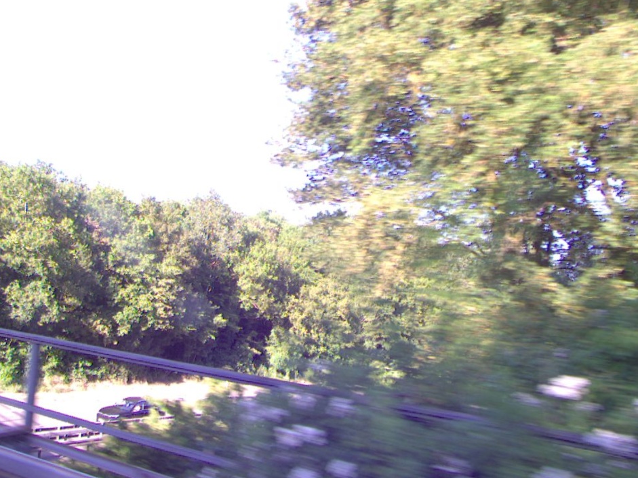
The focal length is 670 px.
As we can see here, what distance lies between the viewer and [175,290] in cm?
5513

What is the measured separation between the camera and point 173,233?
5899cm

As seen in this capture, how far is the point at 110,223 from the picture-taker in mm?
55543

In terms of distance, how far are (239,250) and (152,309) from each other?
1911 centimetres

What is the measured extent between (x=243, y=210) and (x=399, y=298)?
227 ft

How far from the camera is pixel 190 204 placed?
7058cm

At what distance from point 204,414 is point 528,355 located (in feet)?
12.4

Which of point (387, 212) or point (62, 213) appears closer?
point (387, 212)

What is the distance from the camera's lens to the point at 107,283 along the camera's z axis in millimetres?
53357

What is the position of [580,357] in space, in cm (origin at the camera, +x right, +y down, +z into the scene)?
(212, 94, 556)

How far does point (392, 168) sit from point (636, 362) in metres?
3.22

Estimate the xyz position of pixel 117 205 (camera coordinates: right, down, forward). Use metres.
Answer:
(-16.86, -2.71, 55.31)

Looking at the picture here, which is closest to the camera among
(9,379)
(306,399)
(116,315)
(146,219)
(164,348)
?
(306,399)

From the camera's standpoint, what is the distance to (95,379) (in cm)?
5166

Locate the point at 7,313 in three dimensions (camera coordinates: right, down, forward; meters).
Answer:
(-22.22, 5.03, 45.94)

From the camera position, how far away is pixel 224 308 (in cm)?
6947

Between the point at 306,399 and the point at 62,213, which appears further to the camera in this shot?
the point at 62,213

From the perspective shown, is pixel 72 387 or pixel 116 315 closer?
pixel 72 387

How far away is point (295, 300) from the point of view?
71.9 meters

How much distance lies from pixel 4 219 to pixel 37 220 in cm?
224

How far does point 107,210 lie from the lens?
5386 centimetres

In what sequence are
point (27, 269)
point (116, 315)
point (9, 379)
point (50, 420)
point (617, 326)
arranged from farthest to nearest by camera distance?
point (116, 315) → point (27, 269) → point (9, 379) → point (50, 420) → point (617, 326)

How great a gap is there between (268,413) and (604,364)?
3.18m
